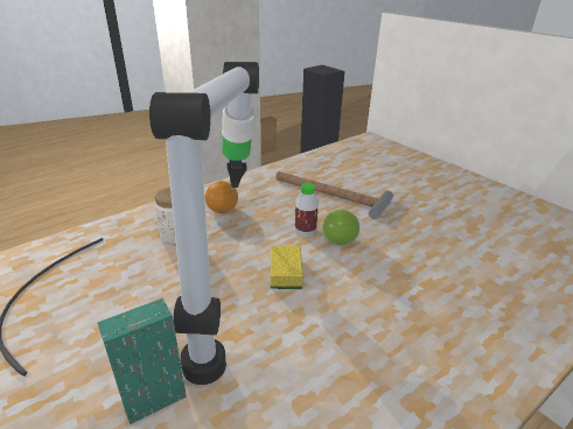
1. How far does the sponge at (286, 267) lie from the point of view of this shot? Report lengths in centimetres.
82.3cm
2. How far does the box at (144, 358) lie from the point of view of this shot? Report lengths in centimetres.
53.5cm
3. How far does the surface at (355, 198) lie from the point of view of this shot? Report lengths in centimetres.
109.0cm
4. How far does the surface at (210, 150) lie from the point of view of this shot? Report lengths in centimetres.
235.7cm
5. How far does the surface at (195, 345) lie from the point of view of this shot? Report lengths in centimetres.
60.7cm
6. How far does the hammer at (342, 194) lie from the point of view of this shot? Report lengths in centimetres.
110.4cm
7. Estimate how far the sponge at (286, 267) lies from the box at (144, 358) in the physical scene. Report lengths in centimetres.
35.1cm
